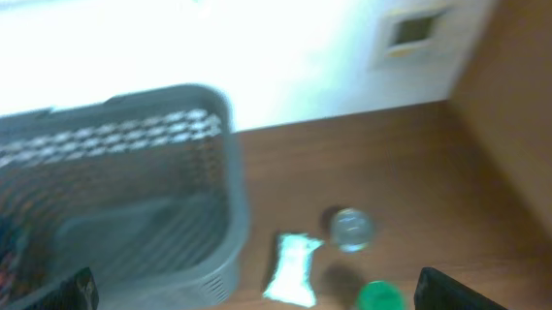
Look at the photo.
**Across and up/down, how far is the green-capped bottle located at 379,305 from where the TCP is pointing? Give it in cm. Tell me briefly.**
The offset is 17.7cm to the right and 29.9cm down.

